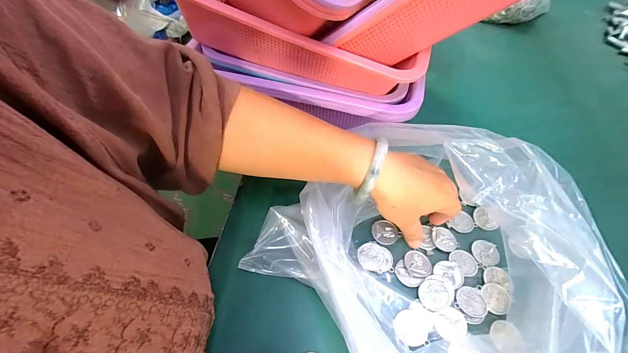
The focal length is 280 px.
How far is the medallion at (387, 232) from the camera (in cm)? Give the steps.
Edge pixels: (371, 232), (399, 232)
Actual size ~ 3.2 cm
Apparent size = 399 - 371 = 28 px
Depth = focal length * actual size / apparent size = 280 * 3.2 / 28 = 32.0 cm
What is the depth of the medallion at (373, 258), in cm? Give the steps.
Edge pixels: (370, 242), (370, 271)
Actual size ~ 3.1 cm
Apparent size = 271 - 242 = 29 px
Depth = focal length * actual size / apparent size = 280 * 3.1 / 29 = 29.9 cm
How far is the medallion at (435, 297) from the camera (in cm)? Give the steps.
Edge pixels: (417, 294), (454, 294)
Actual size ~ 3.6 cm
Apparent size = 454 - 417 = 37 px
Depth = focal length * actual size / apparent size = 280 * 3.6 / 37 = 27.2 cm
